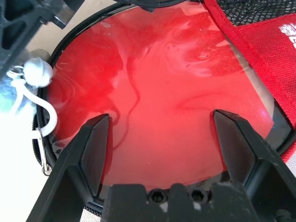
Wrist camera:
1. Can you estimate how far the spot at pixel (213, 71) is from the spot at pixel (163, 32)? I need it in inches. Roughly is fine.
It's about 2 inches.
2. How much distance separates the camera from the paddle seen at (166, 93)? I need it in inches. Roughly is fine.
Roughly 6 inches from the viewpoint.
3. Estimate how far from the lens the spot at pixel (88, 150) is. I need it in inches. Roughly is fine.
The spot at pixel (88, 150) sits about 3 inches away.
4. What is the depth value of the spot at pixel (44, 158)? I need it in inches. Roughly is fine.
Depth: 5 inches.
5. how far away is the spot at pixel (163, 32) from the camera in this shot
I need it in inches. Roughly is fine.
It's 6 inches away.
